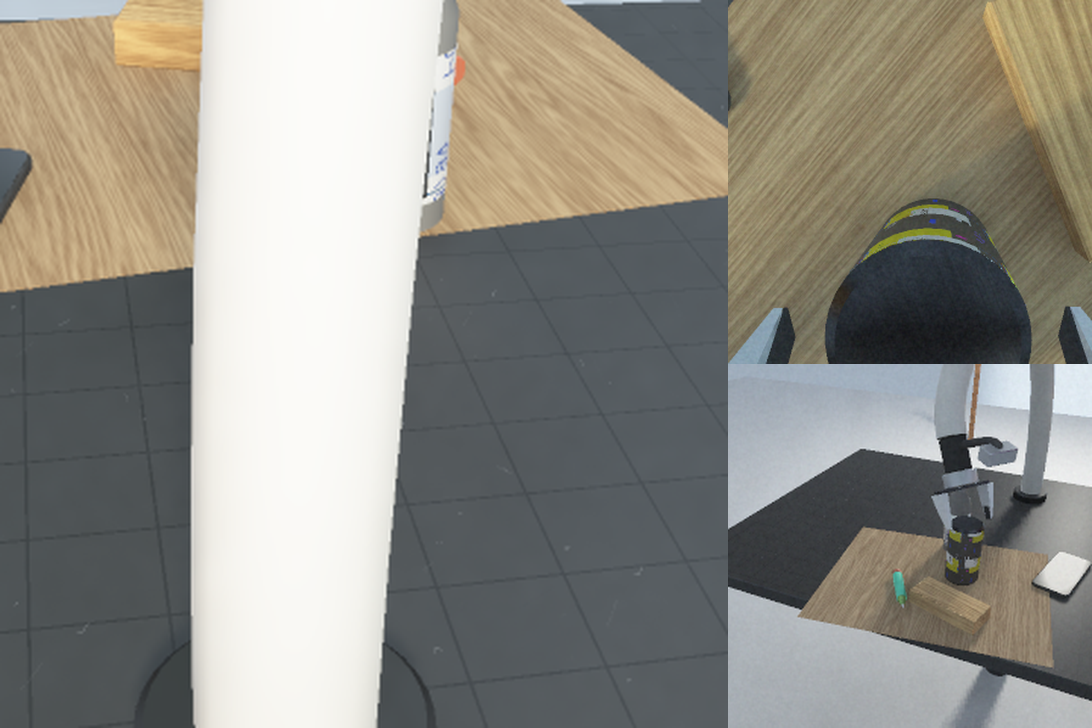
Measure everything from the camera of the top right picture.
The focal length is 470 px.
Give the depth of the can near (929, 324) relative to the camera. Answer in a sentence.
In this image, the depth of the can near (929, 324) is roughly 14.2 cm.

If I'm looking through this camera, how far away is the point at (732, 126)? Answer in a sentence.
The point at (732, 126) lies at roughly 26.6 cm from the camera.

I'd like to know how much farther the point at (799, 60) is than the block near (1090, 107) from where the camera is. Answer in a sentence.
The front-to-back separation from the block near (1090, 107) back to the point at (799, 60) is 3.7 cm.

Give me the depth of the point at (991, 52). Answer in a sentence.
The point at (991, 52) appears at a camera distance of 25.3 cm.

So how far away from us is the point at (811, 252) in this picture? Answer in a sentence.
From the viewpoint of this photo, the point at (811, 252) is 26.8 cm away.

